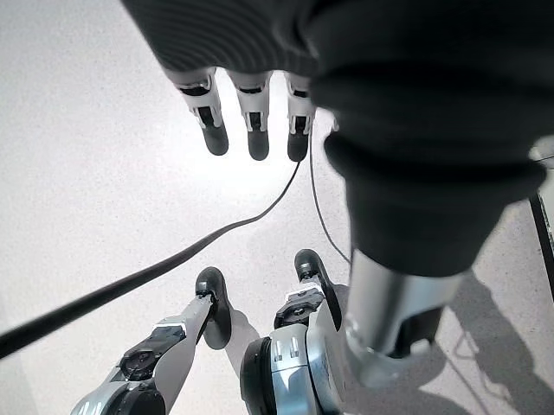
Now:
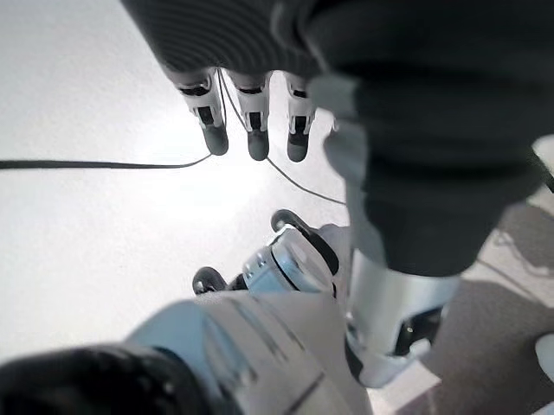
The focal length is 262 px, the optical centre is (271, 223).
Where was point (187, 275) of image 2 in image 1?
[195, 268]
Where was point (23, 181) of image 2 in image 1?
[85, 110]
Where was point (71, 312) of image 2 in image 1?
[72, 249]
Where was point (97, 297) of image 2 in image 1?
[102, 248]
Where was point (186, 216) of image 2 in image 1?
[219, 214]
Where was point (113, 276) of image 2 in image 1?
[127, 236]
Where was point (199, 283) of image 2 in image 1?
[203, 283]
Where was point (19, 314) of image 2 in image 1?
[24, 228]
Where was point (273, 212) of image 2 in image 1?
[302, 248]
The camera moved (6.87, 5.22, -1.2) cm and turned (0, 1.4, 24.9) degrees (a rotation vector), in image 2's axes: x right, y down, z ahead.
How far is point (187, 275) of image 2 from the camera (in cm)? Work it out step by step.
Same point in image 1: (195, 268)
Lens distortion: small
Corrected for the turn = (195, 268) rotated by (0, -1.4, -24.9) degrees = (214, 298)
Parallax in x = 214 - 187 = 27 px
Pixels from centre = 214 - 271 = -57 px
Depth = (focal length * move right - pixels from centre * move ahead) / parallax = (262 * 6.87 - (-57) * (-1.2)) / 27 = (1799.94 - 68.4) / 27 = 1731.54 / 27 = 64.1 cm
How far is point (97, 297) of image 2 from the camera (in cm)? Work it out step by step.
Same point in image 1: (102, 248)
Lens distortion: small
Corrected for the turn = (102, 248) rotated by (0, -1.4, -24.9) degrees = (120, 320)
Parallax in x = 120 - 97 = 23 px
Pixels from centre = 120 - 271 = -151 px
Depth = (focal length * move right - pixels from centre * move ahead) / parallax = (262 * 6.87 - (-151) * (-1.2)) / 23 = (1799.94 - 181.2) / 23 = 1618.74 / 23 = 70.4 cm
